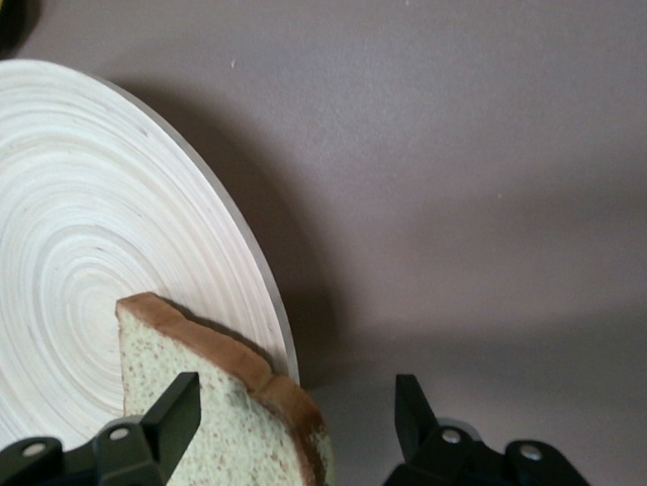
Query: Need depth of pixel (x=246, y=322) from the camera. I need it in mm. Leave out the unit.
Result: 182
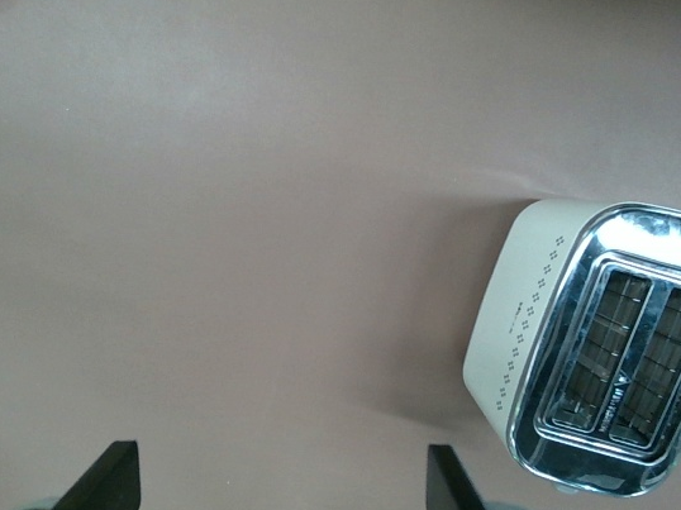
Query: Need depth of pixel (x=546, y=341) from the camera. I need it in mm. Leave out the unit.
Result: 411
